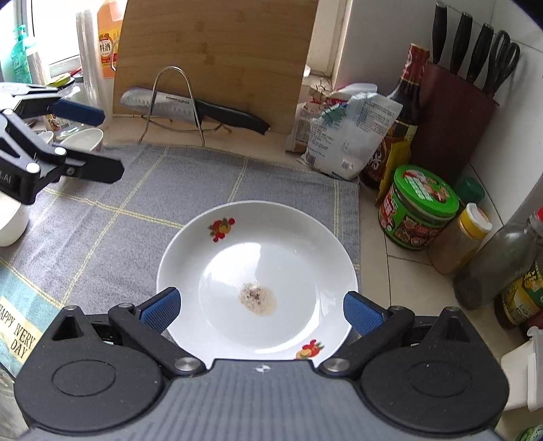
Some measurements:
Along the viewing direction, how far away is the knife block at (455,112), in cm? 25.7 centimeters.
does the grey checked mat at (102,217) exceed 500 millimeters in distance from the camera No.
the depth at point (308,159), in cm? 40.4 centimeters.
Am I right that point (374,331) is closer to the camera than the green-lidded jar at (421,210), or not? Yes.
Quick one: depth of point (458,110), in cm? 25.2 centimeters.
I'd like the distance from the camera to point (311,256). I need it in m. 0.261 meters.
